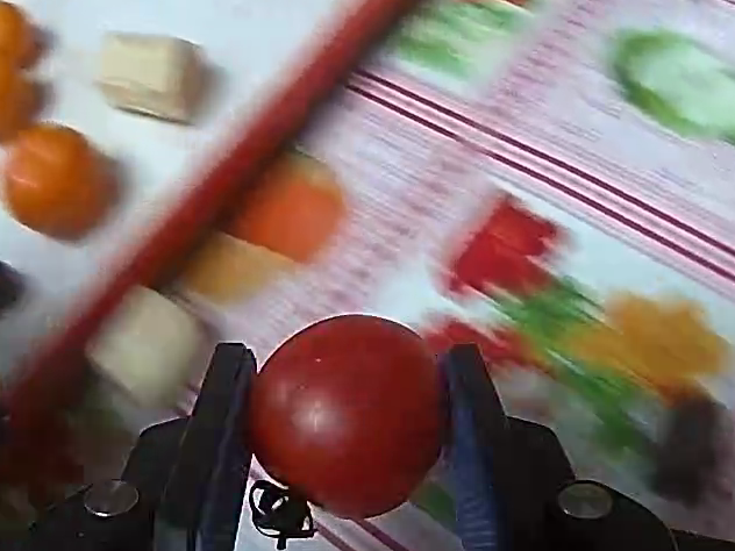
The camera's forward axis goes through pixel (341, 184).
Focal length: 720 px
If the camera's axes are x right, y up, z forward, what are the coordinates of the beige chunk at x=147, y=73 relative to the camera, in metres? (-0.066, 0.037, 0.239)
